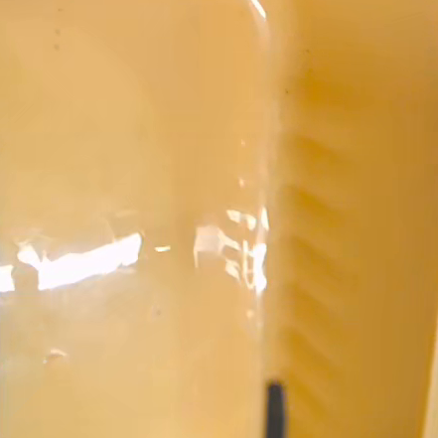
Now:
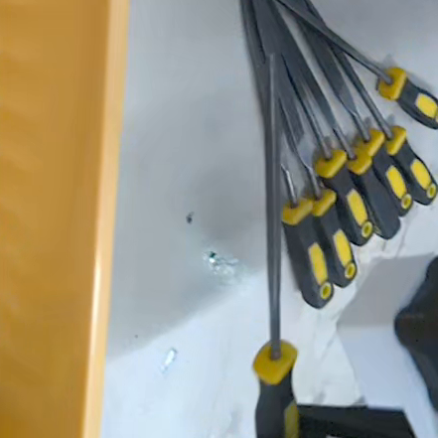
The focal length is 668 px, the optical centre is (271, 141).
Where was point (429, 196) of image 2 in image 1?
out of view
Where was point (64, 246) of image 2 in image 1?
out of view
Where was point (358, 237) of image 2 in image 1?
out of view
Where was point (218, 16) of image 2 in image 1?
out of view
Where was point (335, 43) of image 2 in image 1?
out of view
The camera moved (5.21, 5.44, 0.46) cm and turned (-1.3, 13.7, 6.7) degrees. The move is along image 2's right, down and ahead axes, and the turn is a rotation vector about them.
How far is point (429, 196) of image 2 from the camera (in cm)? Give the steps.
In image 1: out of view, so can't triangulate
Depth by eye ≈ 40.7 cm
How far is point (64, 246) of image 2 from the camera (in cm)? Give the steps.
In image 1: out of view, so can't triangulate
Depth by eye ≈ 19.3 cm
